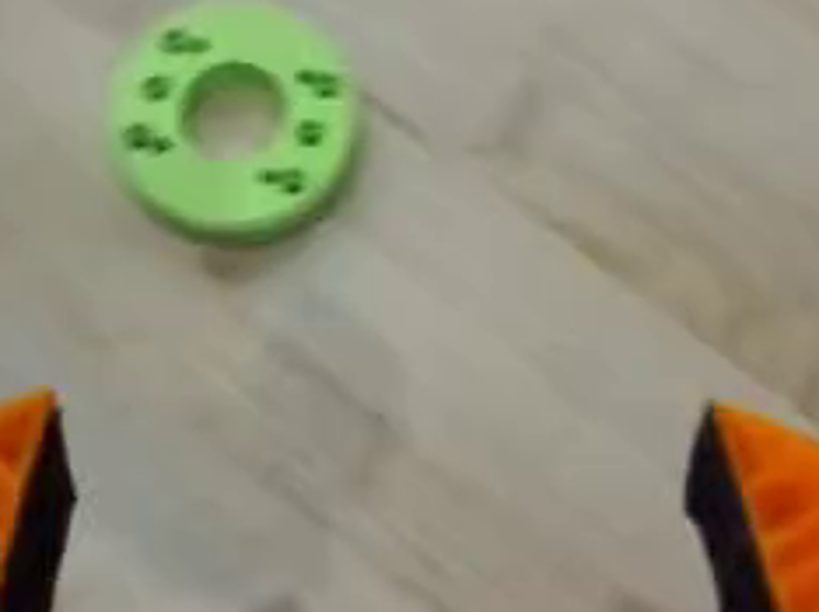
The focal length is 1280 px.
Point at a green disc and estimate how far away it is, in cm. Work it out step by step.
Location: (246, 201)
Opposite edges: (113, 124), (358, 124)
Size in pixels = 358 − 113 = 245 px
Physical size ≈ 8.7 cm
Distance from the camera = focal length × physical size / size in pixels = 1280 × 8.7 / 245 = 45.5 cm
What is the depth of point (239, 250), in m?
0.46
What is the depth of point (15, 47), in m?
0.48
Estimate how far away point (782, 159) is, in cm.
48.0
